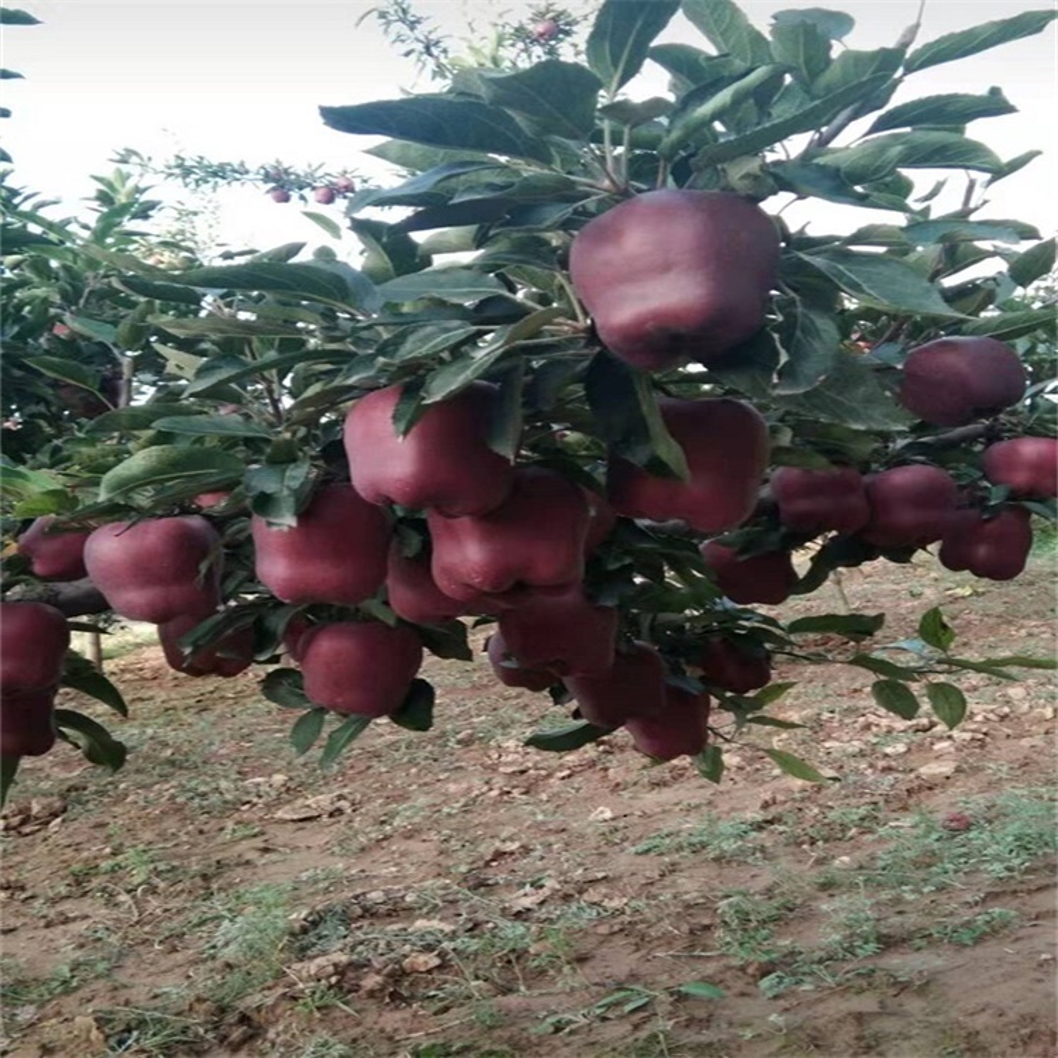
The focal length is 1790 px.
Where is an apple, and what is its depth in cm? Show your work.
Pixel: (676, 275)
Edges: (577, 295), (777, 253)
Size in the image = √((777 - 577)² + (295 - 253)²) = 204 px
Actual size ≈ 7.9 cm
Depth = focal length · actual size / size in the image = 1790 · 7.9 / 204 = 69.3 cm
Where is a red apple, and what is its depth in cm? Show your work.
Pixel: (710, 464)
Edges: (621, 514), (766, 426)
Size in the image = √((766 - 621)² + (514 - 426)²) = 170 px
Actual size ≈ 7.7 cm
Depth = focal length · actual size / size in the image = 1790 · 7.7 / 170 = 81.1 cm
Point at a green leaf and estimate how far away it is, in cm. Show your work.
Pixel: (439, 124)
Edges: (320, 107), (546, 147)
Size in the image = √((546 - 320)² + (147 - 107)²) = 230 px
Actual size ≈ 8.9 cm
Depth = focal length · actual size / size in the image = 1790 · 8.9 / 230 = 69.3 cm
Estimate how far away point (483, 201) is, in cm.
71.4
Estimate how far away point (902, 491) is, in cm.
104.6
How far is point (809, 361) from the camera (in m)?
0.72
